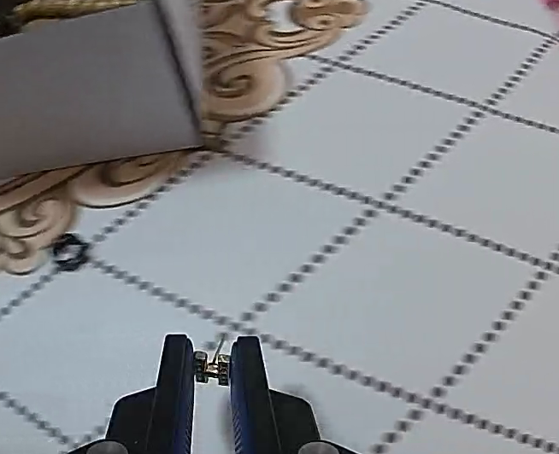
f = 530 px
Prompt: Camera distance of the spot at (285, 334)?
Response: 15.6 centimetres.

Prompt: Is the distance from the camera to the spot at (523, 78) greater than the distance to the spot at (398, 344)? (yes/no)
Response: Yes.

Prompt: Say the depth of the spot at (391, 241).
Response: 16.8 centimetres.

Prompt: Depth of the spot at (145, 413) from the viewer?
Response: 8.5 centimetres.

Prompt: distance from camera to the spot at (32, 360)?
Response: 15.6 centimetres.

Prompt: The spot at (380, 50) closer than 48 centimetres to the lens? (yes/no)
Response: Yes.

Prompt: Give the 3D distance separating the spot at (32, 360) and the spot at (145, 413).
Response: 9.2 centimetres.

